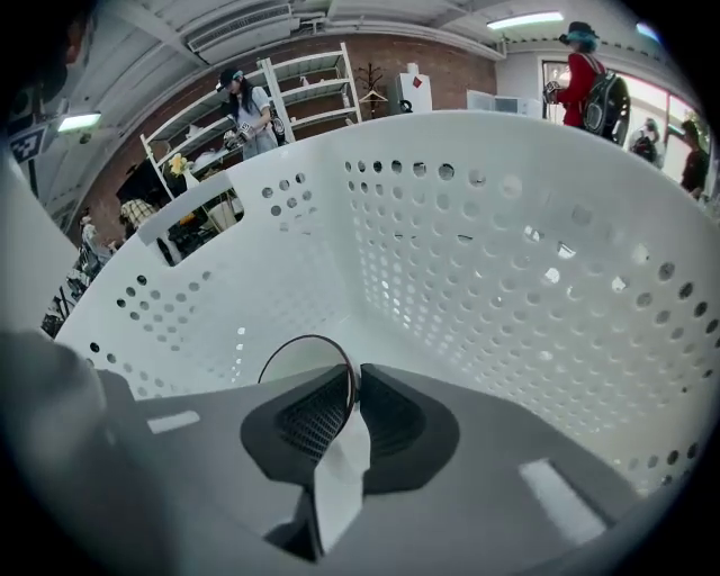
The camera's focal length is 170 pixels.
Prompt: For the spot at pixel (223, 151) and the spot at pixel (231, 153), whose distance to the camera is larger?
Response: The spot at pixel (231, 153).

Prompt: Estimate the true distance between the spot at pixel (223, 151) and the spot at pixel (222, 204). Give it in meters.
Response: 0.75 meters.

Prompt: Depth estimate for the spot at pixel (222, 204), please. Give it in meters.
Response: 1.97 meters.

